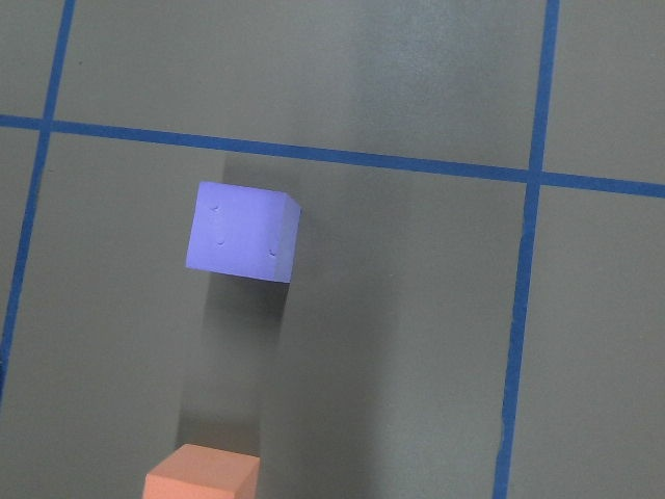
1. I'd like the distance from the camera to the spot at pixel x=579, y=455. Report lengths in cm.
34.3 cm
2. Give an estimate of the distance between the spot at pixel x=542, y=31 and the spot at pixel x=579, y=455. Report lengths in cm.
31.8 cm
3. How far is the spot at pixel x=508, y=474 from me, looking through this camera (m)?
0.347 m
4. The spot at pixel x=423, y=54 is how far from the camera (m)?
0.379 m
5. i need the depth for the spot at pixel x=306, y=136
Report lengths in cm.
38.3 cm
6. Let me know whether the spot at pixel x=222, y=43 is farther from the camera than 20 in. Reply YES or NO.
NO
